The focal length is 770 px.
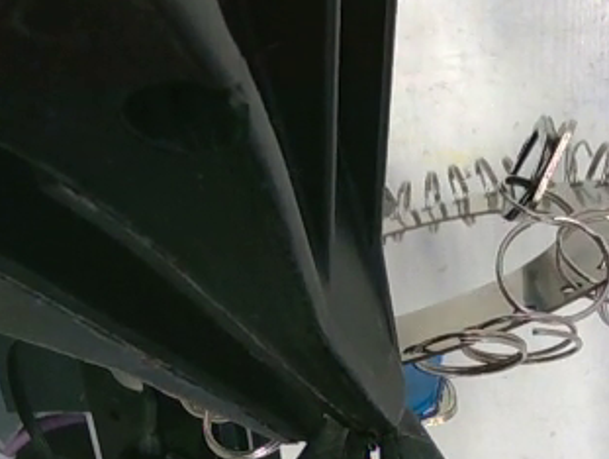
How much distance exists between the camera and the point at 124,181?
7.9cm

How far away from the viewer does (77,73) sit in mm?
68

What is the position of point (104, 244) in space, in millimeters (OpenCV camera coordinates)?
(-24, 2, 95)

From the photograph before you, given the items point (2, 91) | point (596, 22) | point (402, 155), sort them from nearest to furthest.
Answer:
point (2, 91) → point (596, 22) → point (402, 155)

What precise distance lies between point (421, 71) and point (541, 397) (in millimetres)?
167

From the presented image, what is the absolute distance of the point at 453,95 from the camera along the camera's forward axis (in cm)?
34.5

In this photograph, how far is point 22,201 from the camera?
3.44 inches

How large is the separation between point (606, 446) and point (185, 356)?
32.3cm

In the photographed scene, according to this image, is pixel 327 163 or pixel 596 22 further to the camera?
pixel 596 22

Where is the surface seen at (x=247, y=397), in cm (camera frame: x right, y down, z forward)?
(-0.8, 2.5, 11.4)

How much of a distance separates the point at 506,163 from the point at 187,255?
279 millimetres

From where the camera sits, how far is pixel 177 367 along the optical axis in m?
0.11

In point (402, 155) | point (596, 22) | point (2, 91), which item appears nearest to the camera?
point (2, 91)

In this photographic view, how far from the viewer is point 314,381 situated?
10.8cm

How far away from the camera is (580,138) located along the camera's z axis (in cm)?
33.5

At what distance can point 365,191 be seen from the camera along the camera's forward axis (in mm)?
120

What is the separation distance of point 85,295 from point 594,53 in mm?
287

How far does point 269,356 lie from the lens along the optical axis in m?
0.10

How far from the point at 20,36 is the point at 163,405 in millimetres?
370

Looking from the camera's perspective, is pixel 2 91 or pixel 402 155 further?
pixel 402 155

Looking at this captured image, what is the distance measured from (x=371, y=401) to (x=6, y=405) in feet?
1.29

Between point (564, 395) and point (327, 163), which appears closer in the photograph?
point (327, 163)

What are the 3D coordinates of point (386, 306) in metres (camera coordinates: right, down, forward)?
(0.014, 0.013, 0.127)
